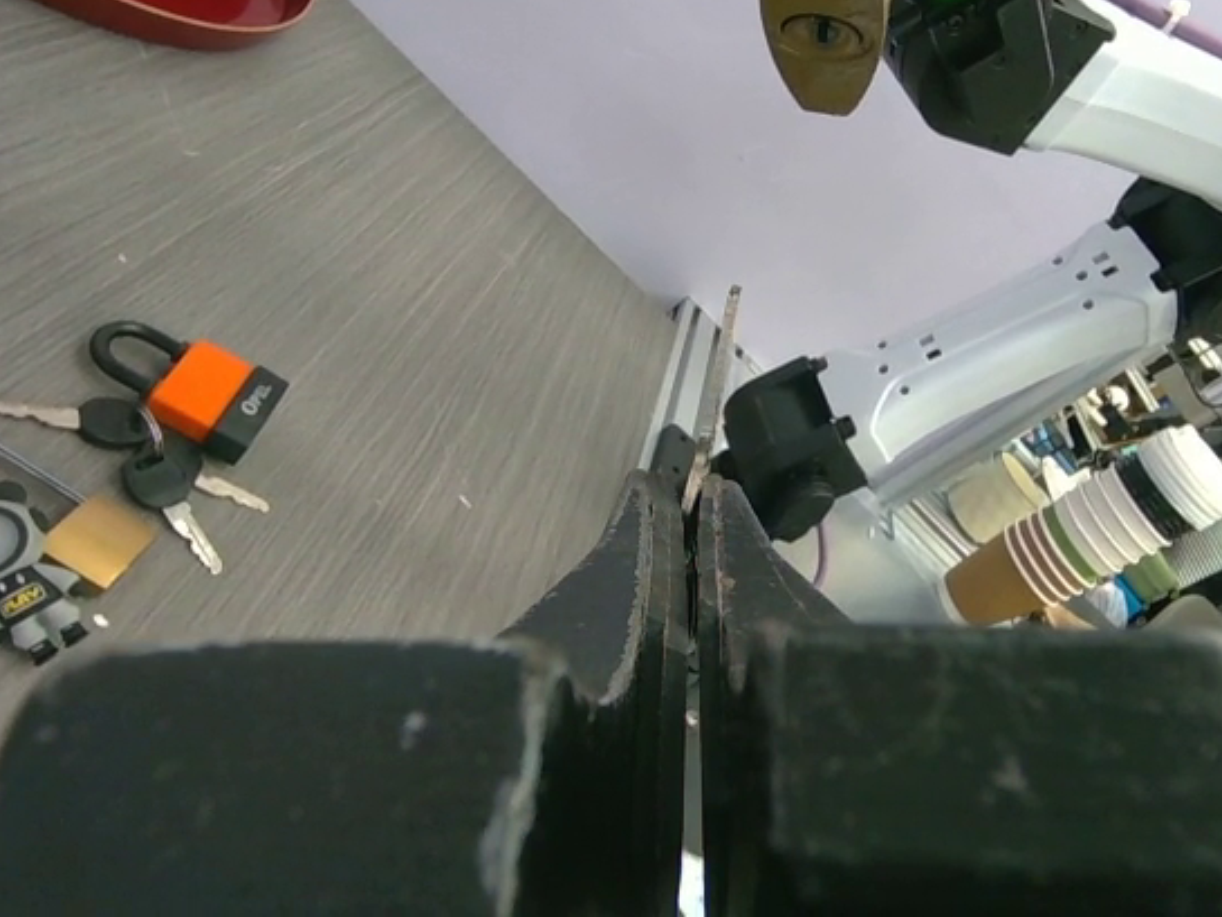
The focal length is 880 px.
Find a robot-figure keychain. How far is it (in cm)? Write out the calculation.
Location: (30, 590)
Opposite edges: (38, 512), (38, 664)
Size in pixels = 664 − 512 = 152 px
Real size ≈ 4.8 cm
Distance from the camera = focal length × real size ÷ size in pixels = 880 × 4.8 ÷ 152 = 27.8 cm
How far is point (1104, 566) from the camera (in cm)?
80.4
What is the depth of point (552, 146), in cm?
76.5
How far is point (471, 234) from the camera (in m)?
0.62
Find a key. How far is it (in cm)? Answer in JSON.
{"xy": [155, 478], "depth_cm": 33.3}
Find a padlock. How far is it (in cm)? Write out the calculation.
Location: (216, 400)
Opposite edges: (109, 326), (262, 428)
Size in pixels = √((262 − 109)² + (428 − 326)²) = 184 px
Real size ≈ 7.3 cm
Distance from the camera = focal length × real size ÷ size in pixels = 880 × 7.3 ÷ 184 = 34.9 cm
